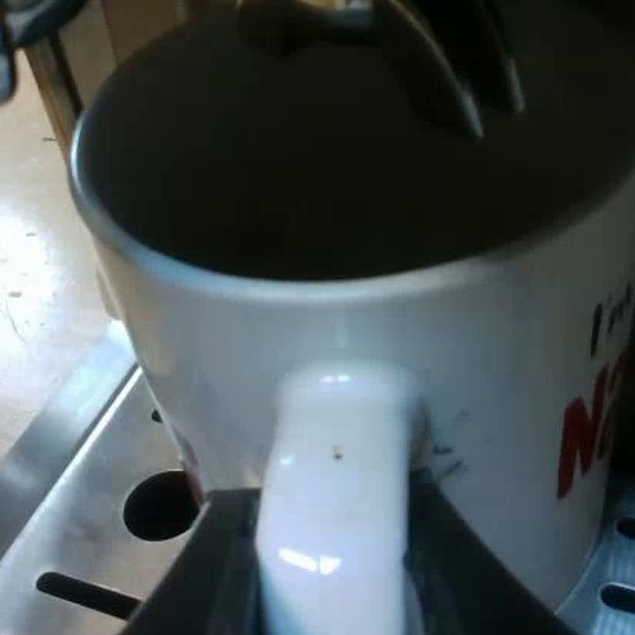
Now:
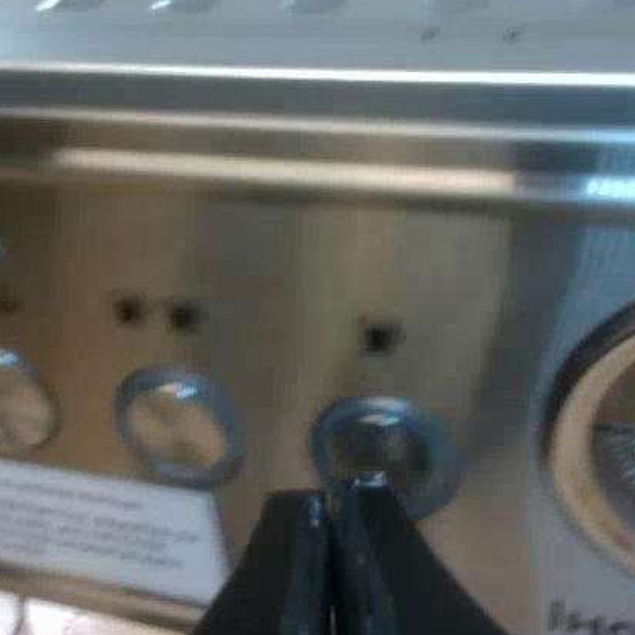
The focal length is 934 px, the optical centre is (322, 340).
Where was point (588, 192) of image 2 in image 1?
out of view
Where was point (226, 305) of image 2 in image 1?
out of view
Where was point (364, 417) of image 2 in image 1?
out of view
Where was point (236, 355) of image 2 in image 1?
out of view
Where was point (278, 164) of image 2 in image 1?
out of view
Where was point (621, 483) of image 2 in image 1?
out of view
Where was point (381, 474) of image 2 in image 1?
out of view
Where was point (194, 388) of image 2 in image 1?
out of view
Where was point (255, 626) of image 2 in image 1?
on the gripper
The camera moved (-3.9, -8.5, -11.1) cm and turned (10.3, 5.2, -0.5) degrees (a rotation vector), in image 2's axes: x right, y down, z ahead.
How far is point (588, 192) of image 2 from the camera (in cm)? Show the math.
Same point in image 1: out of view, so can't triangulate
Depth ~ 9.7 cm
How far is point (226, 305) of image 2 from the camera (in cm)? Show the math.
Same point in image 1: out of view, so can't triangulate
Depth ~ 11.9 cm
